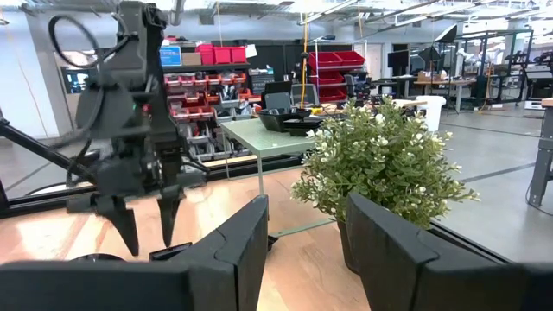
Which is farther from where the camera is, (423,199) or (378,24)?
(378,24)

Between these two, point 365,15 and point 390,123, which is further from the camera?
point 365,15

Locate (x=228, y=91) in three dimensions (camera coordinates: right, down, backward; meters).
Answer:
(-0.382, -0.515, -2.199)

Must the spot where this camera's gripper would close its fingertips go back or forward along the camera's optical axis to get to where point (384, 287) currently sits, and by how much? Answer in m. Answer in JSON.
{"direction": "back", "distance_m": 0.034}

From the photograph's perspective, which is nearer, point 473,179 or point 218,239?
point 218,239

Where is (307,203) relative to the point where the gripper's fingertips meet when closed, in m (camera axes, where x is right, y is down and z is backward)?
(0.051, 0.078, -0.477)

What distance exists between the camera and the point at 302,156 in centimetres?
84.2

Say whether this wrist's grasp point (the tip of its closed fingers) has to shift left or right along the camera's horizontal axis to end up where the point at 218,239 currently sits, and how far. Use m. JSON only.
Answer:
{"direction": "left", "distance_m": 0.025}

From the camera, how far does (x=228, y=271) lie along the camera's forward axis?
0.180 ft

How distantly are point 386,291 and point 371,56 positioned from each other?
5.339 metres

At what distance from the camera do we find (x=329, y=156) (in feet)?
0.967

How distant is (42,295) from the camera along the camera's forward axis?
37 mm

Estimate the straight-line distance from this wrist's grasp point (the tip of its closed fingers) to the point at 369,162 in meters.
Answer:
0.203

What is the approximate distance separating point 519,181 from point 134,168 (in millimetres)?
3353

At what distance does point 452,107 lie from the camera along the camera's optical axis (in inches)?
196.79

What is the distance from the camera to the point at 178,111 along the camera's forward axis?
86.07 inches

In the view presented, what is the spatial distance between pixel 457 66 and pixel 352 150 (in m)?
5.617

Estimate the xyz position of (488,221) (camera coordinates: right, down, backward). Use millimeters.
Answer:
(1511, 462, -1992)

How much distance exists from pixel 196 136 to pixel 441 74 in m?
4.377

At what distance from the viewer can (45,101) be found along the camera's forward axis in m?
4.251

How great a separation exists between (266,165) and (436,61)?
5128 millimetres

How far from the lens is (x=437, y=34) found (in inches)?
189.63

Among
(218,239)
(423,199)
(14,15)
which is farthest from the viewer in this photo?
(14,15)

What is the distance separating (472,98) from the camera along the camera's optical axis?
4.872 metres

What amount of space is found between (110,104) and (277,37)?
4.735 meters

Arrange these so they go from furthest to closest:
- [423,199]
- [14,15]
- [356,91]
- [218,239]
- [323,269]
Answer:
[14,15], [356,91], [323,269], [423,199], [218,239]

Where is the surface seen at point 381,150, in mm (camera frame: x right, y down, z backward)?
(106, -6, -286)
